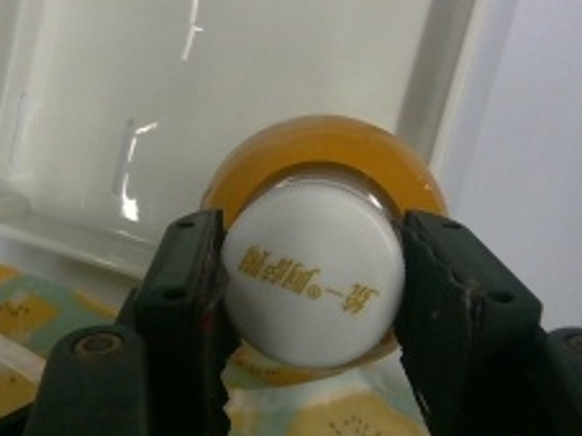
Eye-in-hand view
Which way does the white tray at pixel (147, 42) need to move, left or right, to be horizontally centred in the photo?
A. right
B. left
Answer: A
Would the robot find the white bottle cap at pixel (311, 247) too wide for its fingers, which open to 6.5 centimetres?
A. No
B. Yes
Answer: A
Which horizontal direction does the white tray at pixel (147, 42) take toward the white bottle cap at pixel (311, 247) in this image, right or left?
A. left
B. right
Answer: B
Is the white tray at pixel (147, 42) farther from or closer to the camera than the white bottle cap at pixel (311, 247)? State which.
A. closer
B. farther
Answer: B
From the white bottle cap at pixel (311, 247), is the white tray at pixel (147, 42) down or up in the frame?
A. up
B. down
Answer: A
